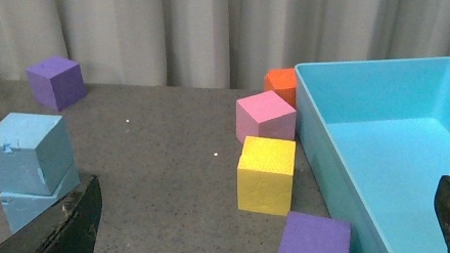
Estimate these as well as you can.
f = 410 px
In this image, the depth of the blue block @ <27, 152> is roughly 372 millimeters.
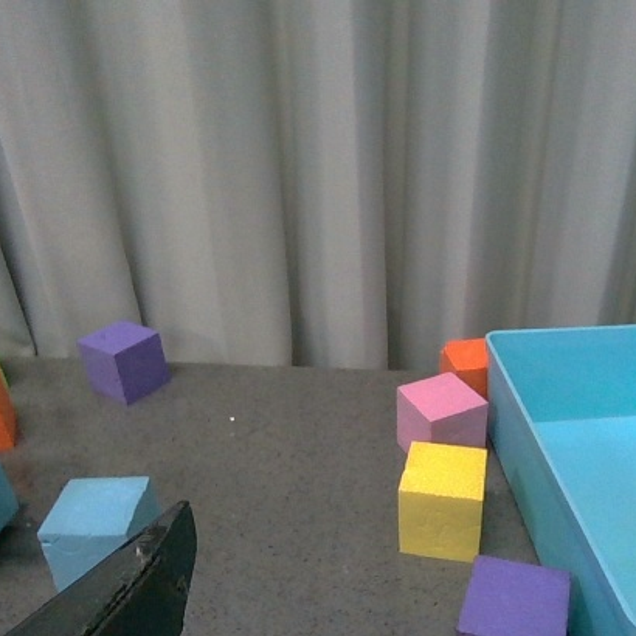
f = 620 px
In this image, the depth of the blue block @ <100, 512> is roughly 414 millimeters.
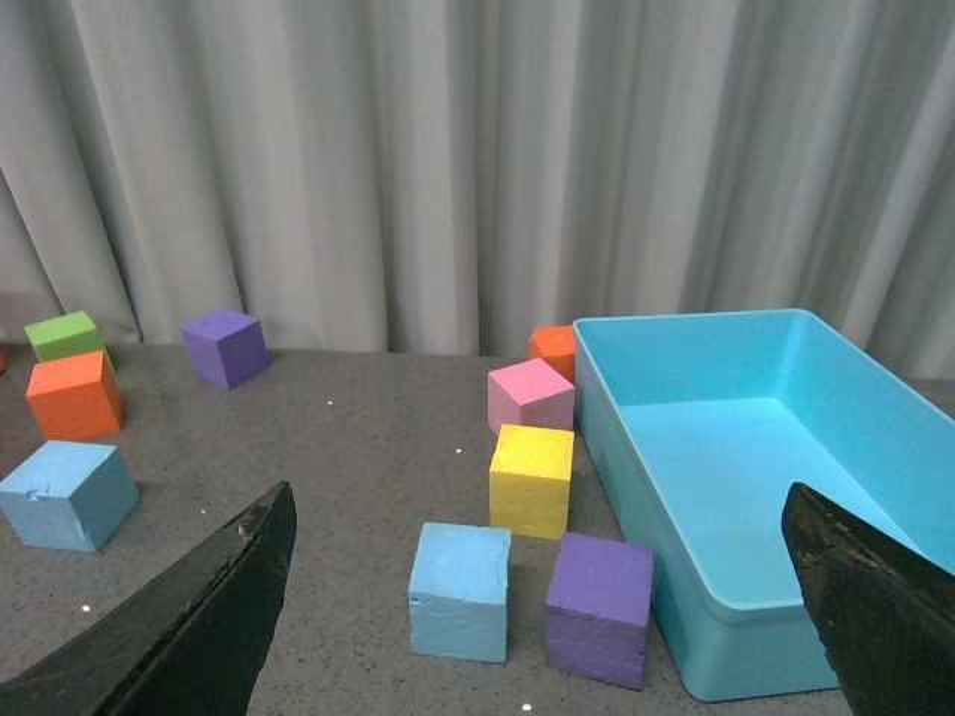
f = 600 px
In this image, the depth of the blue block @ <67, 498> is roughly 418 millimeters.
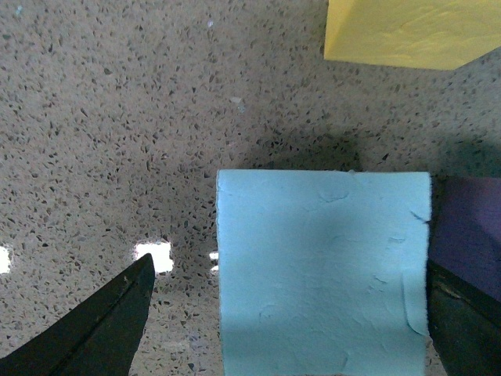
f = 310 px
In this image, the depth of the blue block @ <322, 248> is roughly 82 millimeters.
